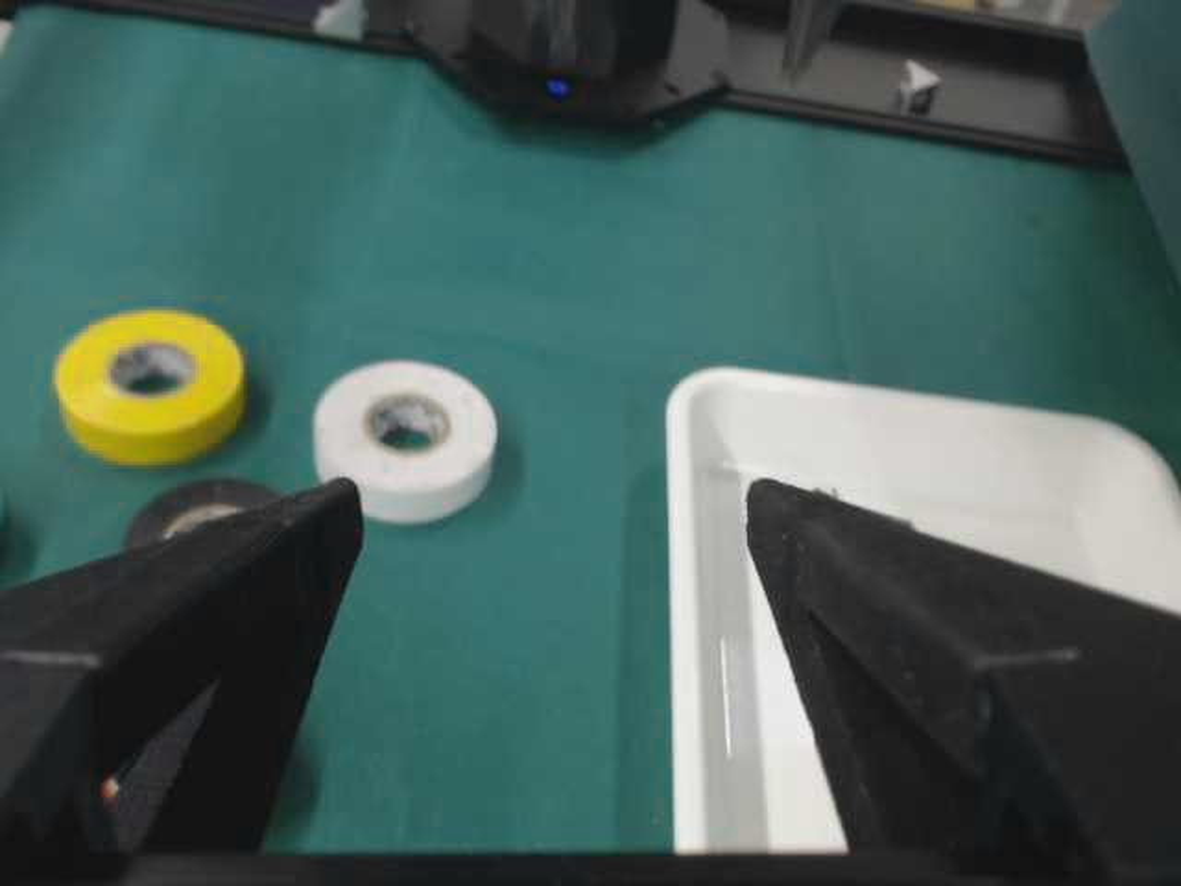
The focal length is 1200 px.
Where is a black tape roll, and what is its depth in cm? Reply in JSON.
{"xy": [198, 502], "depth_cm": 44.5}
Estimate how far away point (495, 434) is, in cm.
49.3
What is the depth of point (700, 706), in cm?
38.7
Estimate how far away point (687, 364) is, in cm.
57.0
